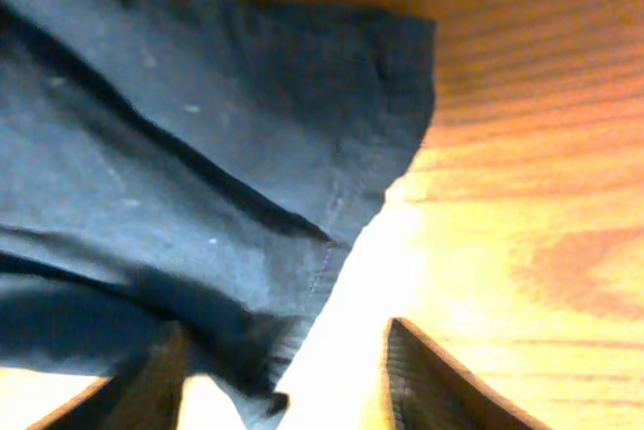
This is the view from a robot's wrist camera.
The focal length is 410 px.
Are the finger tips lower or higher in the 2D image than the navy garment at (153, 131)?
lower
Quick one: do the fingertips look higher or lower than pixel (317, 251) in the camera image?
lower
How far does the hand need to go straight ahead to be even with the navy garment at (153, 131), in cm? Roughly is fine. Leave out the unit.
6
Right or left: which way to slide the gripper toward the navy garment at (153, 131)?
left
